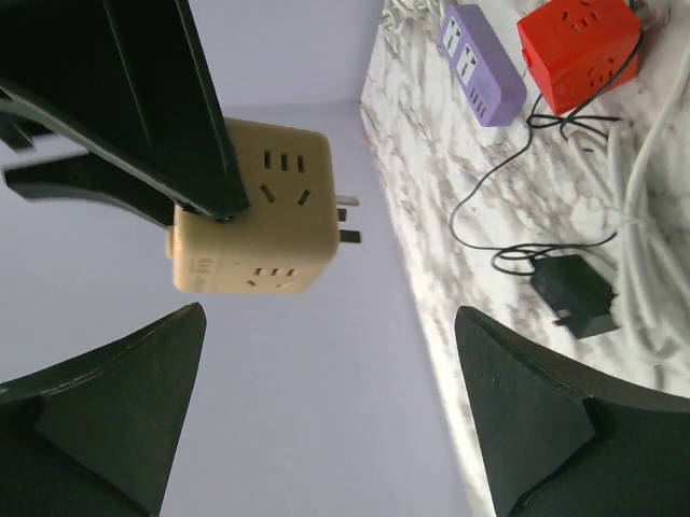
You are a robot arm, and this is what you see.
Lining my fingers up with the black adapter plug at pixel (571,288) takes a sideways move of 19.4 centimeters right.
The camera's distance to the purple power strip at pixel (490,80) comes out to 43.7 centimeters.
Ignoring sideways offset, the white plug at pixel (278,245) is ahead of the fingertips along the tool axis by 1.9 centimeters.
To be in line with the red cube socket at pixel (578,42), the fingertips should slide 16.3 centimeters right.
The forward offset of the red cube socket at pixel (578,42) from the gripper's fingertips along the gripper's axis is 21.5 centimeters.
